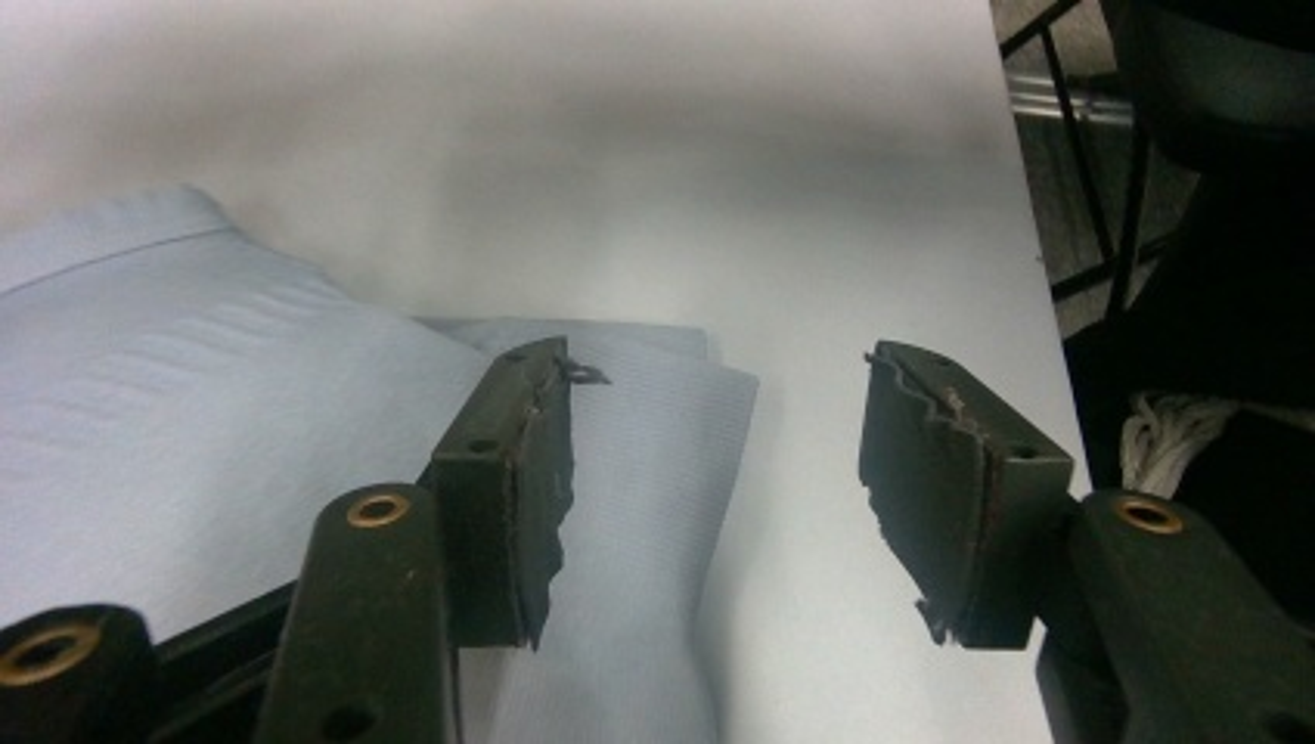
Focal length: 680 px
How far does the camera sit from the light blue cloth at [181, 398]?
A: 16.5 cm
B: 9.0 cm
A
